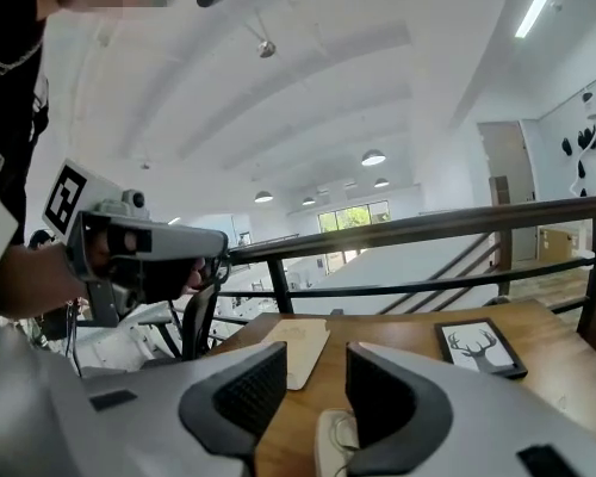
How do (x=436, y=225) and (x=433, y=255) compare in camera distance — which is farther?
(x=433, y=255)

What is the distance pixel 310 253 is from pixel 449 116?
2706 mm

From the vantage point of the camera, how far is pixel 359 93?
2.859 meters

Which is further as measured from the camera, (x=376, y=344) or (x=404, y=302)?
(x=404, y=302)

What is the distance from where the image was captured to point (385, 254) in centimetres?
187.5

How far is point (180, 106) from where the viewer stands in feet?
8.325

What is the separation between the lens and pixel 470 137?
1.815 metres

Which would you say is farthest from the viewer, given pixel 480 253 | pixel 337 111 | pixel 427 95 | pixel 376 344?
pixel 337 111

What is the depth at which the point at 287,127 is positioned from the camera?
3.762 meters

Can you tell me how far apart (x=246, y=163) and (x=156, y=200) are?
2.685 metres

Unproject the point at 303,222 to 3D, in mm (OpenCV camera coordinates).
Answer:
(194, -599, 6692)

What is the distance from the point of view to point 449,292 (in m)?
1.482

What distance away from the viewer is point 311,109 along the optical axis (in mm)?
3279

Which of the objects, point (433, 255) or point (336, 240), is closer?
point (336, 240)

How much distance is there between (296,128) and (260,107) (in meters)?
1.016

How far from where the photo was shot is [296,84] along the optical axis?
8.475ft

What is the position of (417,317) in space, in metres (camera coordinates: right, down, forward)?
(0.336, 0.223, 0.416)

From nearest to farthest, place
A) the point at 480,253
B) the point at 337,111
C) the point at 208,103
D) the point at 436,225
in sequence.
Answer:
the point at 436,225 → the point at 480,253 → the point at 208,103 → the point at 337,111

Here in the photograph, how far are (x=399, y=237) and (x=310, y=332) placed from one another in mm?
381

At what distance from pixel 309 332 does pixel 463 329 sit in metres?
0.384

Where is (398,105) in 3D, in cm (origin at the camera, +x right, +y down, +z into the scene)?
(209.3, -293.3, 308.7)

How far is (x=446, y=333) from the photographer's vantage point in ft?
0.994

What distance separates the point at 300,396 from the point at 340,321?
0.936 feet
